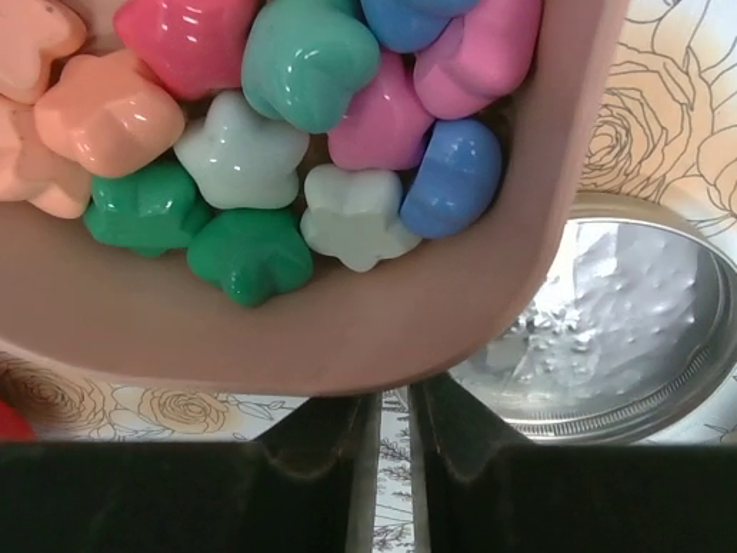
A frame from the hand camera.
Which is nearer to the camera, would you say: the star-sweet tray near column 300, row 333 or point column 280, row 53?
point column 280, row 53
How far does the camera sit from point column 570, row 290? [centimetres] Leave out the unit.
13.5
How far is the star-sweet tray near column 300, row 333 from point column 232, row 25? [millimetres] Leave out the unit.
54
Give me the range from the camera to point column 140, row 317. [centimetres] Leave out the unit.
10.8
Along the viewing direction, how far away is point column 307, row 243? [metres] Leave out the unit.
0.111
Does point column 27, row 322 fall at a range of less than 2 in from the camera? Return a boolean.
false
